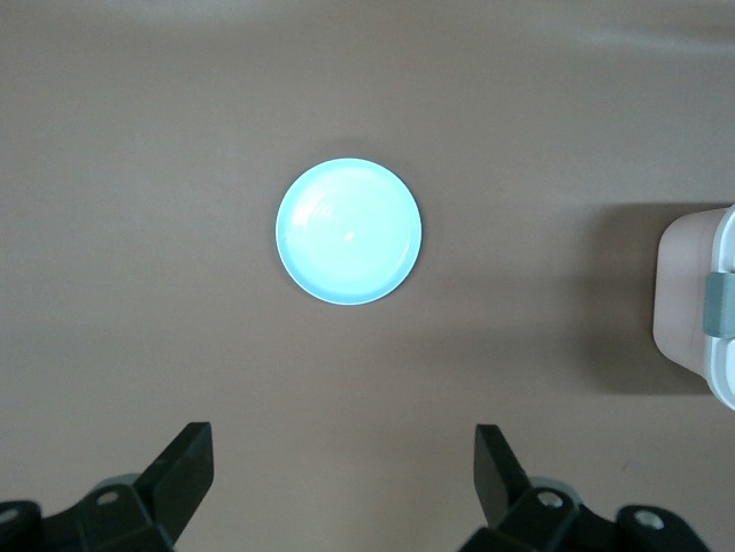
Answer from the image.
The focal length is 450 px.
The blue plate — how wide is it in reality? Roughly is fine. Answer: 0.19 m.
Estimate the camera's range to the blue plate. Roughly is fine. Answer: 0.58 m.
